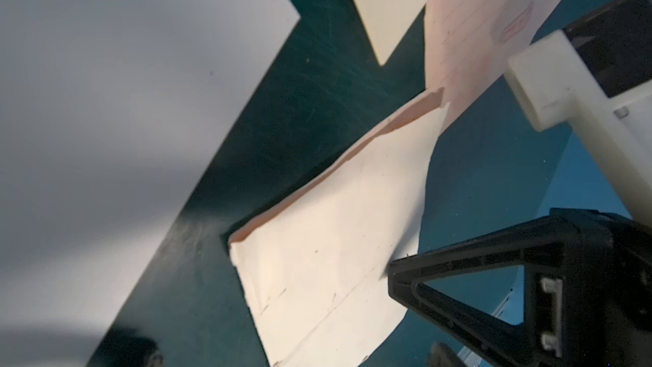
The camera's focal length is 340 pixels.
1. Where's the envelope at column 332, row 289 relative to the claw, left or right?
right
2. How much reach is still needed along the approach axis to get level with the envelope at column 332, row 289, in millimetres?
about 42 millimetres
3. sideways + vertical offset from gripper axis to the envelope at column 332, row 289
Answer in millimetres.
15 millimetres to the right, 24 millimetres down
